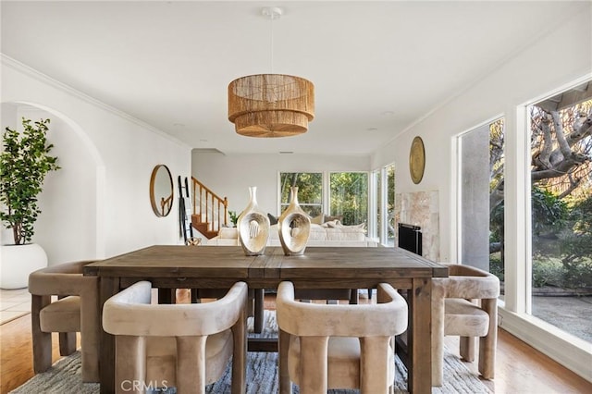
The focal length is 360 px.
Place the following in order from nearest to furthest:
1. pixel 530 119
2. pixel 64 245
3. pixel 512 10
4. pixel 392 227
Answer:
1. pixel 512 10
2. pixel 530 119
3. pixel 64 245
4. pixel 392 227

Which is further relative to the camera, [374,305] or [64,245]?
[64,245]

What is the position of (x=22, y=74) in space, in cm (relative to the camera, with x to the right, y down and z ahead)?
(-266, -119, 346)

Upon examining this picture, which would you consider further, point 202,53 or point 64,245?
point 64,245

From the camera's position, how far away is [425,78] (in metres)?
3.68

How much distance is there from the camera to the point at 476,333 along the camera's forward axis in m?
2.24

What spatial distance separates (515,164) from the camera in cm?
310

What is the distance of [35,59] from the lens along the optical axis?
3.24 metres

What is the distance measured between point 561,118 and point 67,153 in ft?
19.7

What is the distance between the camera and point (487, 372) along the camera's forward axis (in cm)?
229

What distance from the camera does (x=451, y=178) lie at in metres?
4.35

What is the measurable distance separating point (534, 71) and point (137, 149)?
5360 mm

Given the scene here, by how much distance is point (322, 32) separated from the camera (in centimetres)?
269

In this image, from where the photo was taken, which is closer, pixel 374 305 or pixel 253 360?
pixel 374 305

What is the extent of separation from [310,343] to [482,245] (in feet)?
9.62

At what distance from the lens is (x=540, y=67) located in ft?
9.11

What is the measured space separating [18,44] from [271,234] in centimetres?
348

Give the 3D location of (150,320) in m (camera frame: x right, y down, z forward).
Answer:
(-0.64, 0.54, 1.56)

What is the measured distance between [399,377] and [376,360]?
1.00 m

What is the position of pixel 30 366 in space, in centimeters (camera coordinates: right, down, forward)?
(-186, 119, 250)

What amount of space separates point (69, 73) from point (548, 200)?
4.53 metres

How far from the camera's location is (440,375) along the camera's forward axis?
217cm

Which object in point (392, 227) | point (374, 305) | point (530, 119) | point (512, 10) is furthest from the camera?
point (392, 227)
